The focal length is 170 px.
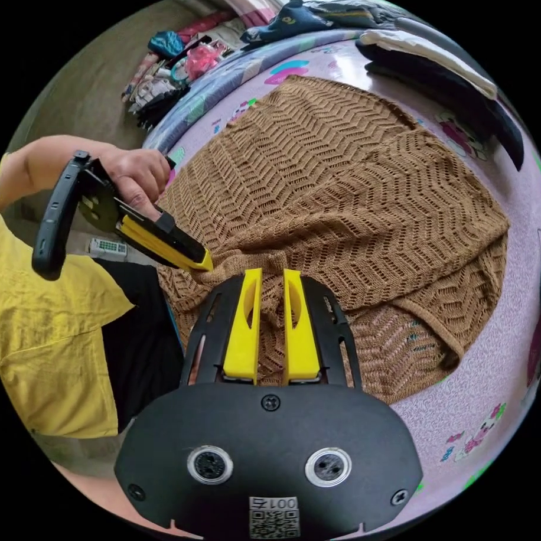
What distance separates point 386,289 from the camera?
14.7 cm

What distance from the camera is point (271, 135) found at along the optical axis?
0.809ft

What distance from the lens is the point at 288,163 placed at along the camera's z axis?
0.738 feet

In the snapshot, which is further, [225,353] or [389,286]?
[389,286]

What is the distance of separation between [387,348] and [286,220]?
0.191 metres

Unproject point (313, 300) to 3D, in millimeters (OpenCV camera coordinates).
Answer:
(25, 17, 91)

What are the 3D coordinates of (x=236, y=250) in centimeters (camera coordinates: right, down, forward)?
(-4.8, -2.9, 23.0)

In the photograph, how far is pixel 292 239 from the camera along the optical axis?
0.191 m

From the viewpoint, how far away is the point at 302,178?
21.0cm

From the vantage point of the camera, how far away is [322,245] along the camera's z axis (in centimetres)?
17.8

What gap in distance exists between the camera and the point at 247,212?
0.244 metres

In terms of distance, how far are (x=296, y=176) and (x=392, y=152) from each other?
144 mm

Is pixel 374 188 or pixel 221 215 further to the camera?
pixel 221 215

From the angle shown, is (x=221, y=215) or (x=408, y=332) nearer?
(x=408, y=332)

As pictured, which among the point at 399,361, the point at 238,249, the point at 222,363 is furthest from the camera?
the point at 238,249

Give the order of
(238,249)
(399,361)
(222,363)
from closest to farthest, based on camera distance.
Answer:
(222,363) → (399,361) → (238,249)

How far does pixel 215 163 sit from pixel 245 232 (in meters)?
0.208

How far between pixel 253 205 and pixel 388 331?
9.62 inches

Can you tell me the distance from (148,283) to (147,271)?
34 mm

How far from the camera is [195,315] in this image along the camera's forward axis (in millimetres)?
264

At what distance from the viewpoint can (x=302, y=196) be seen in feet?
0.679

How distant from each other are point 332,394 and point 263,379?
195 millimetres

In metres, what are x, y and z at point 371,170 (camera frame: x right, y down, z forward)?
(0.128, -0.127, 0.166)
